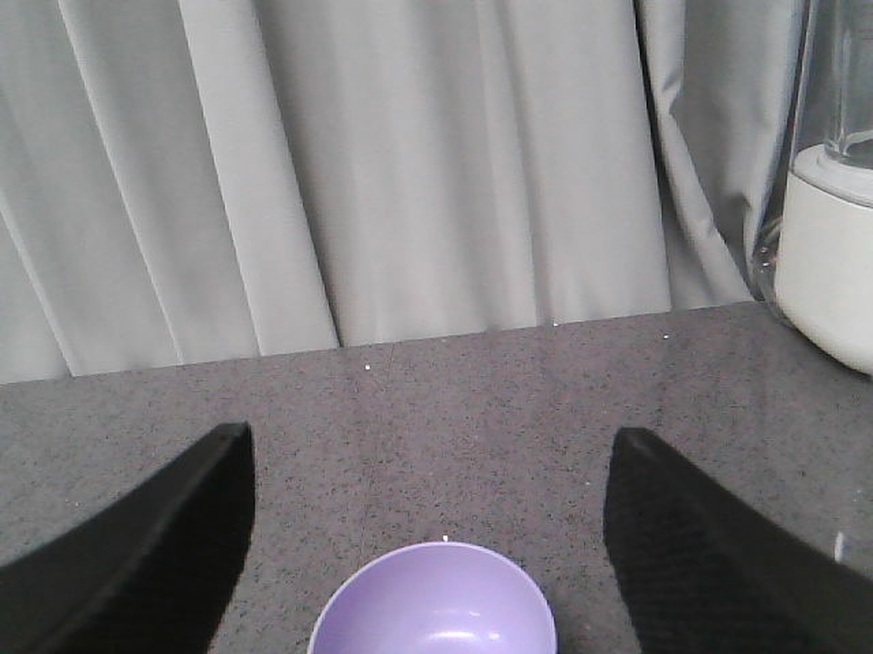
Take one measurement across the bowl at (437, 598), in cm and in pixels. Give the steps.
True size ~ 12.1 cm
Edges: (332, 598), (543, 598)
Apparent size = 543 - 332 = 211 px
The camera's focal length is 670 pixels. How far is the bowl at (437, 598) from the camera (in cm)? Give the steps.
Distance = focal length * true size / apparent size = 670 * 12.1 / 211 = 38.4 cm
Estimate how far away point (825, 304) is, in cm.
58.7
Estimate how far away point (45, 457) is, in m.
0.66
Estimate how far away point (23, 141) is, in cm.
68.0
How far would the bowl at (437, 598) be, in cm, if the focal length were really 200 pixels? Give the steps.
Distance = focal length * true size / apparent size = 200 * 12.1 / 211 = 11.5 cm
